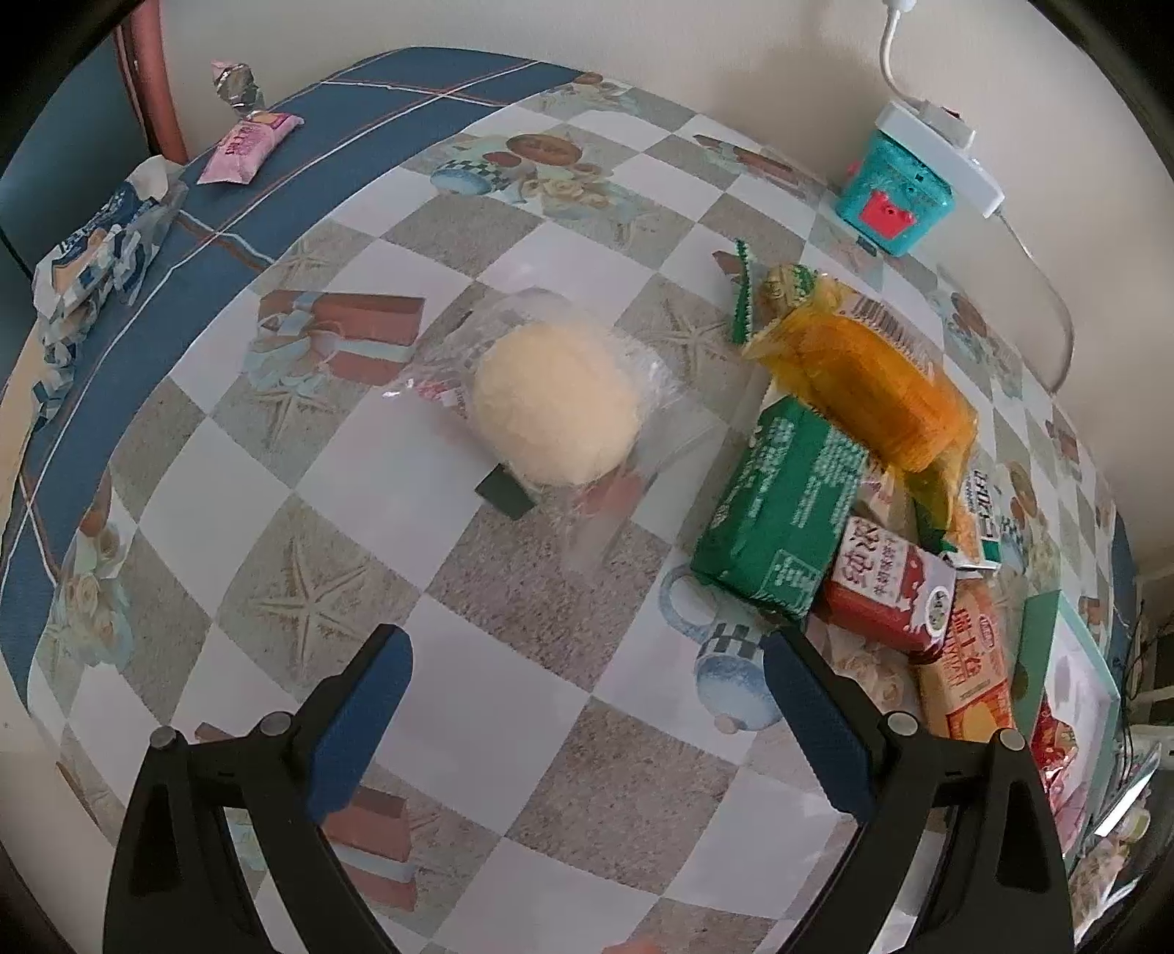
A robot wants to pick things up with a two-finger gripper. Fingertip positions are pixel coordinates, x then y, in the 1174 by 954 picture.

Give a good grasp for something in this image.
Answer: [[451, 450], [674, 424]]

